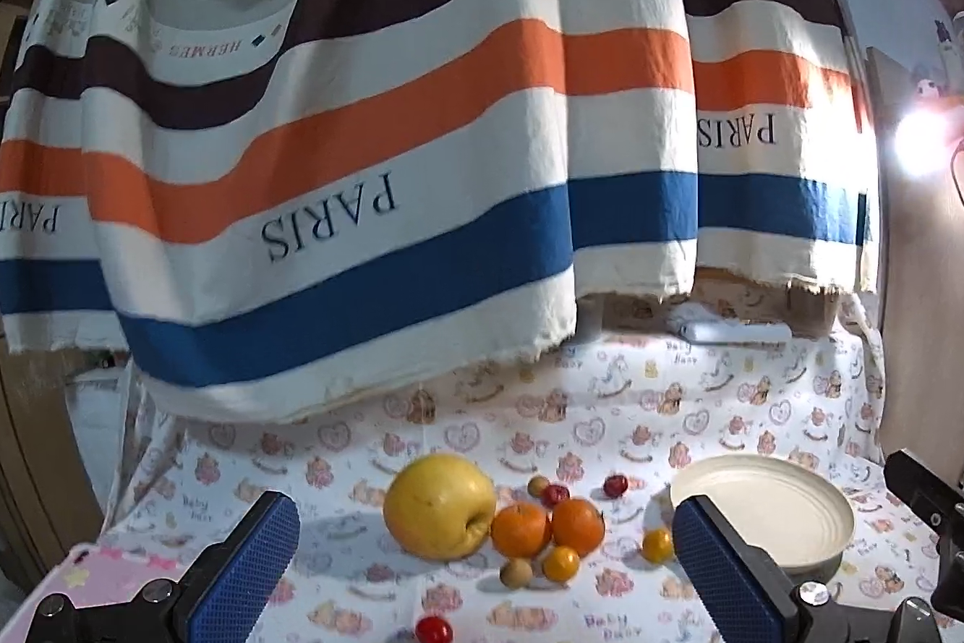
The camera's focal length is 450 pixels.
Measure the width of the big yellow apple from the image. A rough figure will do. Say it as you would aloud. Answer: Eight centimetres
